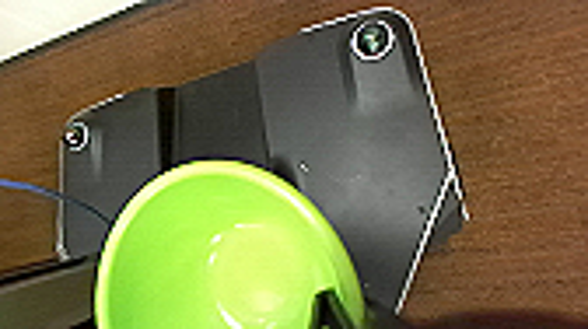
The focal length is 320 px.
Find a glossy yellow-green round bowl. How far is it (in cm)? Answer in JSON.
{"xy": [222, 253], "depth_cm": 17.1}
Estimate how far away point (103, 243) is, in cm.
53.8
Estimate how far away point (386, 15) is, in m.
0.425
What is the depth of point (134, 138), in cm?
55.5
